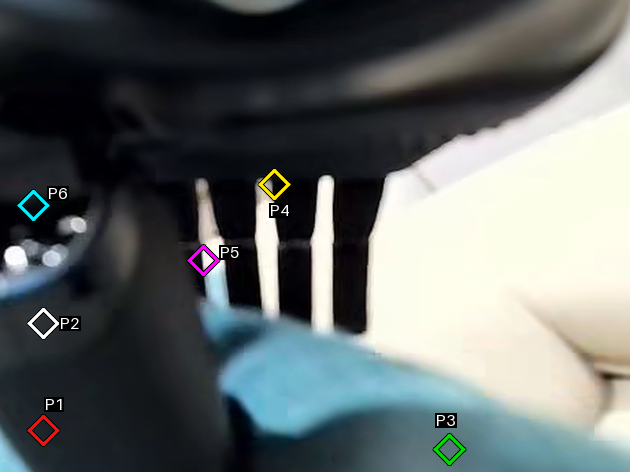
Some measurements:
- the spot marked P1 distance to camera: 64 mm
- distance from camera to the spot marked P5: 123 mm
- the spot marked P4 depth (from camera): 106 mm
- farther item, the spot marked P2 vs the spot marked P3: the spot marked P3
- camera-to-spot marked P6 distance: 61 mm
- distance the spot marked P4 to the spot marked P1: 71 mm
